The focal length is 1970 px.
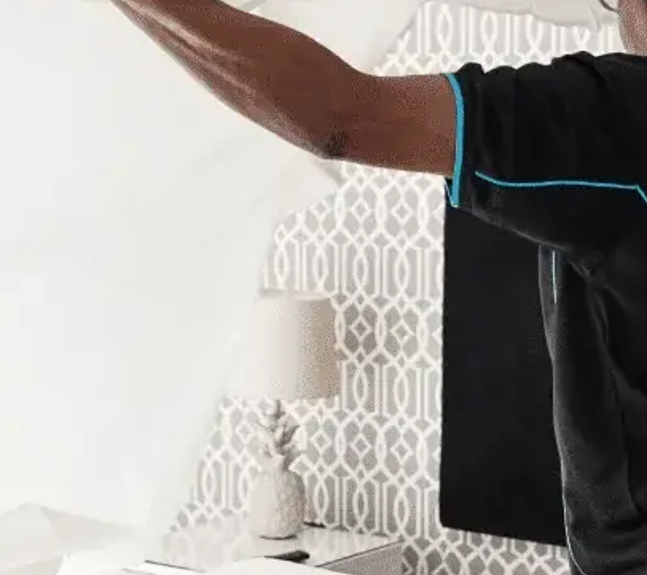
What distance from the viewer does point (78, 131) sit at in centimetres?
233

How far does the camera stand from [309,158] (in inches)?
96.6

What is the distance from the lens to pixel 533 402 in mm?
3964

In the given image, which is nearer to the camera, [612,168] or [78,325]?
[612,168]

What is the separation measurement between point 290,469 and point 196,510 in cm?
38

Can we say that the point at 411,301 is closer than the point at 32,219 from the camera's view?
No

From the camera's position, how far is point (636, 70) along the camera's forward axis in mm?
1648

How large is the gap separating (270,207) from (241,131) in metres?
0.13

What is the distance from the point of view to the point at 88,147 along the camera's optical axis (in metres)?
2.34

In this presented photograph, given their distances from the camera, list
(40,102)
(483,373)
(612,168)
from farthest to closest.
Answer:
1. (483,373)
2. (40,102)
3. (612,168)

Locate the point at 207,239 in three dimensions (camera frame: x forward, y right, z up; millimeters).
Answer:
(2480, -146, 60)

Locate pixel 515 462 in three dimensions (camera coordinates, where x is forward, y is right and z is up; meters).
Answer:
(4.01, 0.39, -0.35)

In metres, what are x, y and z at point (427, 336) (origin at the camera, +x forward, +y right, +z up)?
(4.20, 0.22, -0.10)

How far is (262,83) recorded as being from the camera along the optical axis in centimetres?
157

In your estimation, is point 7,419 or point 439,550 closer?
point 7,419

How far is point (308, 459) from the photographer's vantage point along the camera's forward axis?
14.6 feet

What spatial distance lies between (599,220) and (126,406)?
0.95 m

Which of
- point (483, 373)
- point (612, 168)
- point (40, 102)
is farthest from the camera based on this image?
point (483, 373)

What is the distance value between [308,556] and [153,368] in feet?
5.56

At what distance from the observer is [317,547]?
13.7 ft

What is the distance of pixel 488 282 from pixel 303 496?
2.14 feet

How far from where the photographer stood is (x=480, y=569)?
4175mm

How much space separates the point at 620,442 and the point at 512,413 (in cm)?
228
